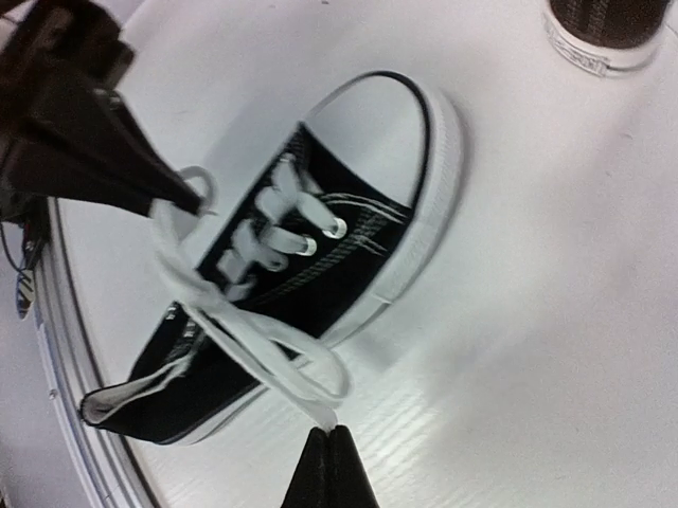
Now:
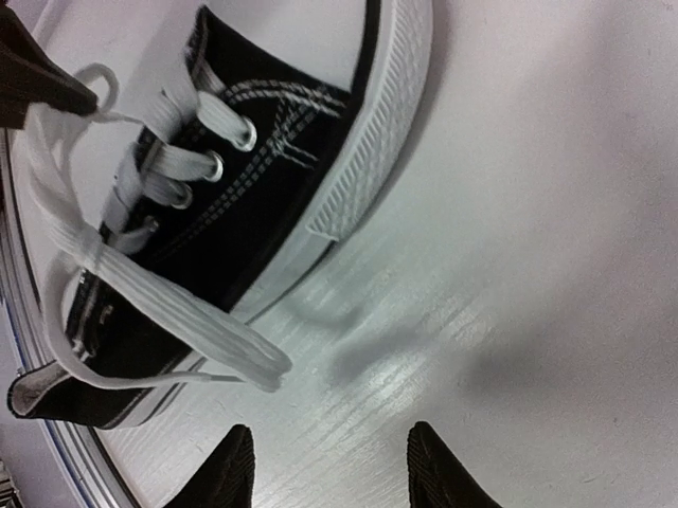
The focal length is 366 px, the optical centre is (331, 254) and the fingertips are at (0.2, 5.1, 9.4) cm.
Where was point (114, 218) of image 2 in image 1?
[235, 273]
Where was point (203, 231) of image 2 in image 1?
[294, 290]
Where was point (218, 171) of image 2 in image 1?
[310, 250]
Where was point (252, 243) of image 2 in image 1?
[332, 301]
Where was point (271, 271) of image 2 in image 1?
[341, 321]
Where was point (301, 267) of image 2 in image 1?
[361, 320]
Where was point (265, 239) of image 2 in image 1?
[342, 299]
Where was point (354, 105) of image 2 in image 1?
[412, 217]
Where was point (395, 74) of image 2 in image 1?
[439, 198]
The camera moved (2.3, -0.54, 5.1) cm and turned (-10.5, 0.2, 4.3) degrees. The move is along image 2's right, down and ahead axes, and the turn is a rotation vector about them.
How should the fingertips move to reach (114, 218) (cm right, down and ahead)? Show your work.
Match in image 1: (235, 273)
Lens distortion: too large to triangulate
Depth ≈ 9.4 cm
Right of the camera ≈ -6.3 cm
Down from the camera ≈ -1.1 cm
Offset = (right, down, depth) - fingertips = (-6.3, -1.1, 9.4) - (0.2, 5.1, 9.4) = (-6.5, -6.2, 0.0) cm
Between the fingers? no
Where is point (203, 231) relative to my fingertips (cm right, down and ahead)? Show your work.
Match in image 1: (294, 290)
Lens distortion: small
Without the rotation = (294, 290) rotated by (10.5, -0.2, -4.3) degrees = (293, 226)
Disparity in x = 293 - 203 = 90 px
Pixels from centre = 293 - 331 = -38 px
Depth = (focal length × move right - pixels from centre × move ahead) / disparity = (366 × 2.3 - (-38) × 5.1) / 90 = (841.8 - (-193.8)) / 90 = 1035.6 / 90 = 11.5 cm
Right of the camera ≈ -4.2 cm
Down from the camera ≈ -0.8 cm
Offset = (right, down, depth) - fingertips = (-4.2, -0.8, 11.5) - (0.2, 5.1, 9.4) = (-4.4, -5.9, 2.1) cm
Between the fingers? no
